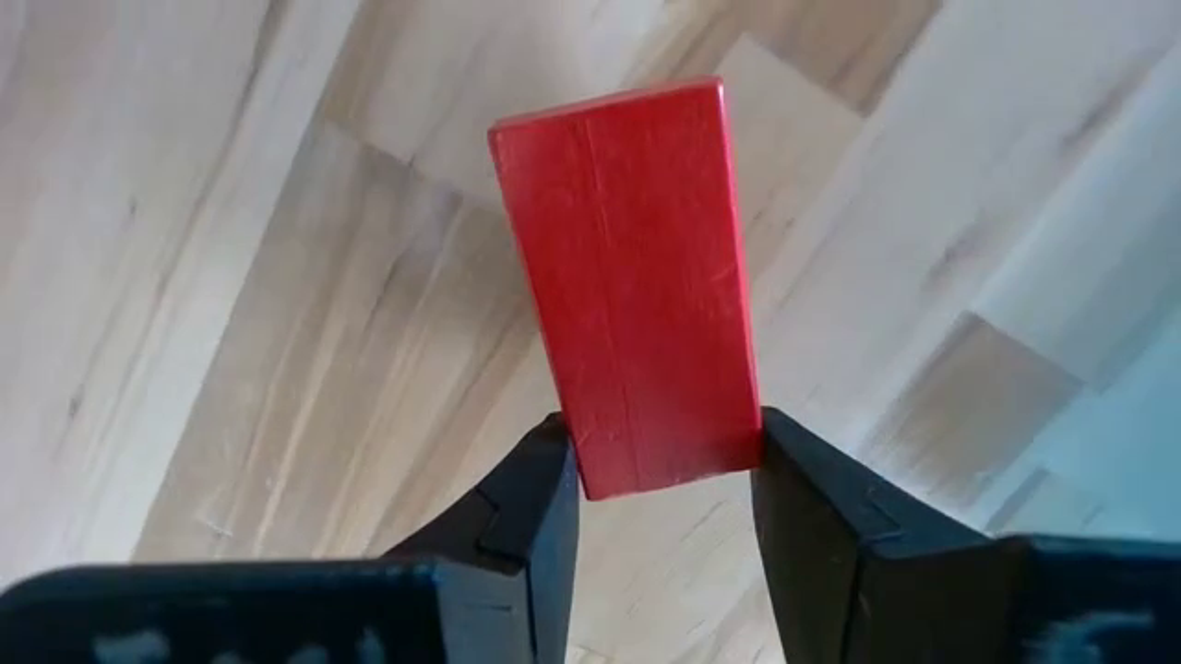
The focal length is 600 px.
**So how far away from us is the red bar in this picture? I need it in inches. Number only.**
3.1

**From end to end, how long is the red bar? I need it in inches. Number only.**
2.4

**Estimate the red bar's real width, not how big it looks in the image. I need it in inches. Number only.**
1.2

